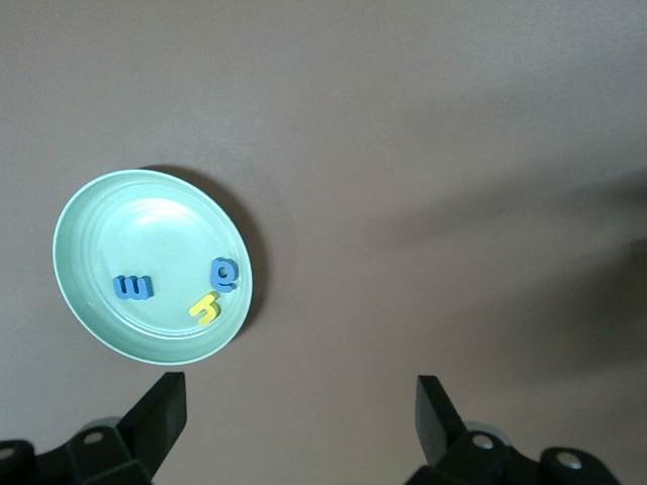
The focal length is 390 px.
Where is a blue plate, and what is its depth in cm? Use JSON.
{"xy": [145, 248], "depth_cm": 39.0}
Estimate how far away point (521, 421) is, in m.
0.412
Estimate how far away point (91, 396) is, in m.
0.455
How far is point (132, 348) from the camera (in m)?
0.407
